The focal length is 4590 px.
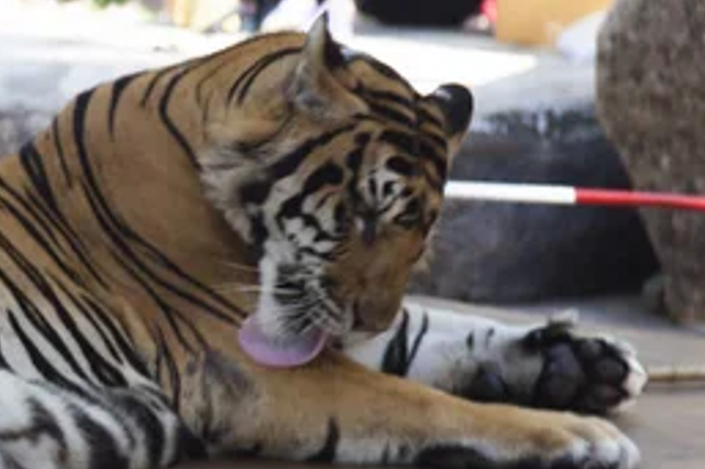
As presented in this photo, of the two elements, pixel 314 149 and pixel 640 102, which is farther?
pixel 640 102

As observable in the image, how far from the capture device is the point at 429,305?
776 centimetres

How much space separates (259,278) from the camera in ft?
21.6

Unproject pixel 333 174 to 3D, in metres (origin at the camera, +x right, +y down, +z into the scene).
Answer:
(-0.03, -0.08, 6.39)

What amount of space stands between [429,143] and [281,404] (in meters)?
0.44

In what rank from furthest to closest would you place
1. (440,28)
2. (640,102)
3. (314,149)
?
(440,28) > (640,102) > (314,149)

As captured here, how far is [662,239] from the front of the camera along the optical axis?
41.4 ft

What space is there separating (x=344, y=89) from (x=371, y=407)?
47 cm

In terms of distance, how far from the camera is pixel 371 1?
15.3m

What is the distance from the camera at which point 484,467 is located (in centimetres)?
656

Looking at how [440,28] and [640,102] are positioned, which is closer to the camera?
[640,102]

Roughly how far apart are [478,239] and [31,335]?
604 centimetres

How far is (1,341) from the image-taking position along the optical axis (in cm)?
645

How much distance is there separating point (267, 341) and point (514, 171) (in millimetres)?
6077

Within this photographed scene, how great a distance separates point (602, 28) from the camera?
1237 centimetres

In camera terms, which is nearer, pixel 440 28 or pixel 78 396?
pixel 78 396

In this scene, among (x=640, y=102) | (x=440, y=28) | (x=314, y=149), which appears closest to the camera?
(x=314, y=149)

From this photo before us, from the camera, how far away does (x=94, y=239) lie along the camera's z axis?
6.76 meters

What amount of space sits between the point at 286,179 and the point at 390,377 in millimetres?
411

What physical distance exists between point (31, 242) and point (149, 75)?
40cm

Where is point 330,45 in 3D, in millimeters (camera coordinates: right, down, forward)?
(-30, -263, 6384)

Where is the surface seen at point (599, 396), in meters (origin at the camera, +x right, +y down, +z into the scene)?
(0.38, 0.25, 7.09)

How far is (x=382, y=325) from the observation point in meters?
6.50
